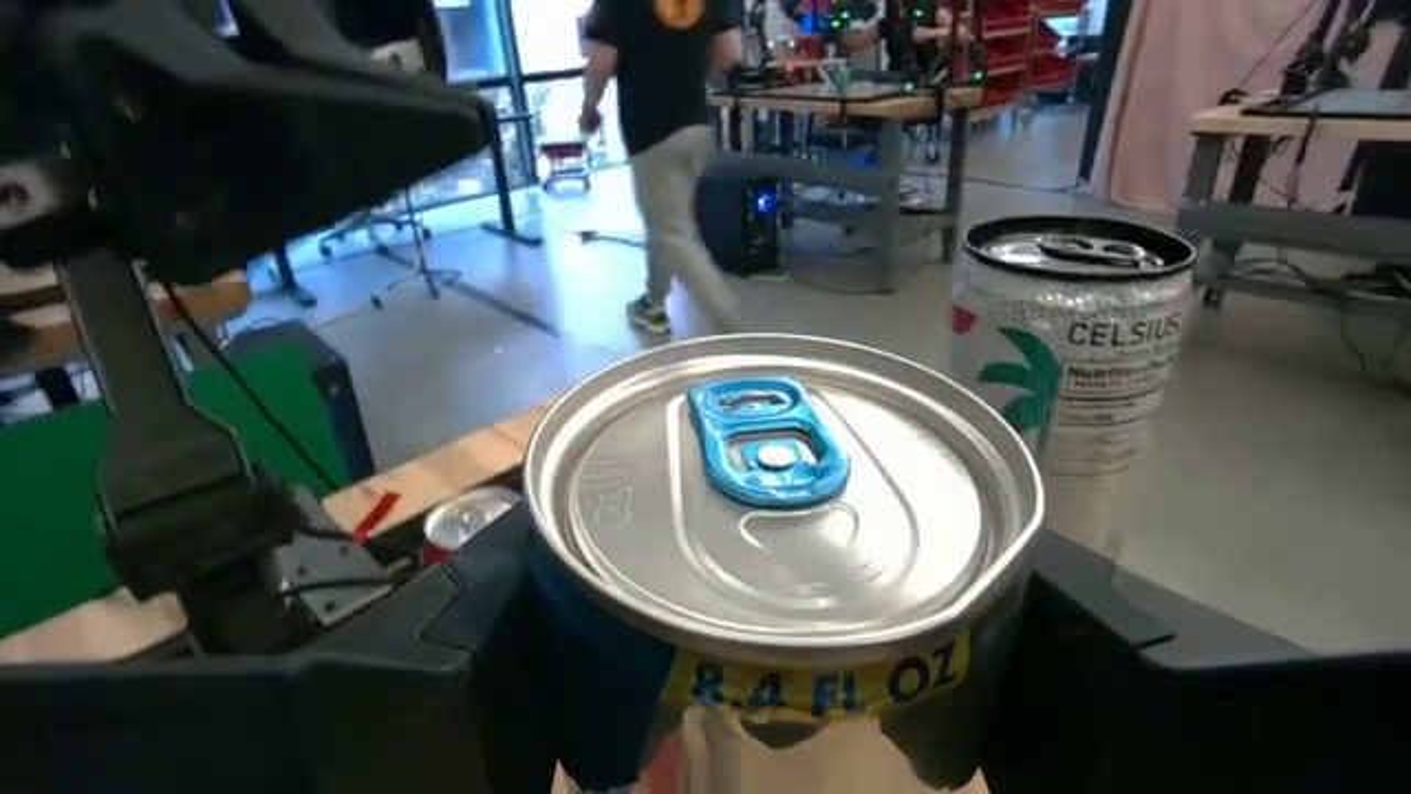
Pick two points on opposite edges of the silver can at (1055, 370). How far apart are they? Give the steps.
Real size ~ 5.1 cm
Edge pixels: (953, 341), (1159, 400)
Size in the image = sqrt((1159 - 953)**2 + (400 - 341)**2) = 214 px
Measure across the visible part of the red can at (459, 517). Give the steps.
Real size ~ 5.4 cm
Edge pixels: (423, 547), (497, 488)
Size in the image = sqrt((497 - 423)**2 + (547 - 488)**2) = 95 px
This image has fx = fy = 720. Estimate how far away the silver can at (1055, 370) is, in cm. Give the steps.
Distance = focal length * real size / size in the image = 720 * 5.1 / 214 = 17.2 cm
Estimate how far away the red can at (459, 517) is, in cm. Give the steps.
Distance = focal length * real size / size in the image = 720 * 5.4 / 95 = 40.9 cm
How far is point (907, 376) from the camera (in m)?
0.09
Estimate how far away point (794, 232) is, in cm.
384.2
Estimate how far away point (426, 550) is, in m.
0.38
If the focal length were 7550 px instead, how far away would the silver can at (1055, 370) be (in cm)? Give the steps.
Distance = focal length * real size / size in the image = 7550 * 5.1 / 214 = 179.9 cm
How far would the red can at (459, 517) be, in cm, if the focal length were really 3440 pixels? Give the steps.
Distance = focal length * real size / size in the image = 3440 * 5.4 / 95 = 195.5 cm
